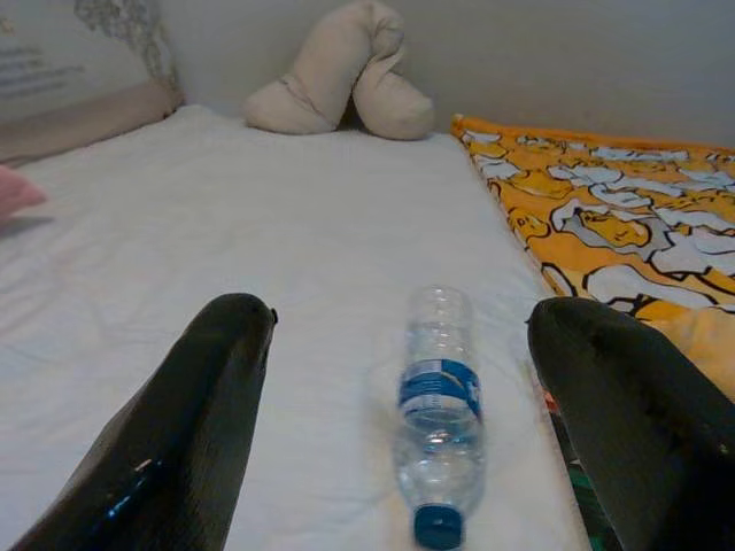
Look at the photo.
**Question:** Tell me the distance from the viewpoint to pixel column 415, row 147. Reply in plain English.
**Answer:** It's 103.9 cm away.

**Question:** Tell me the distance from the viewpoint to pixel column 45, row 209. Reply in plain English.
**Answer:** It's 61.1 cm away.

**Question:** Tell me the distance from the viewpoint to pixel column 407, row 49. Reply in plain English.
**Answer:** It's 113.1 cm away.

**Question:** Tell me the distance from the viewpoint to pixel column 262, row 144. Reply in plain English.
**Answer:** It's 96.1 cm away.

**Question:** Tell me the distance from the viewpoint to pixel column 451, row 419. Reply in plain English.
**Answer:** It's 30.2 cm away.

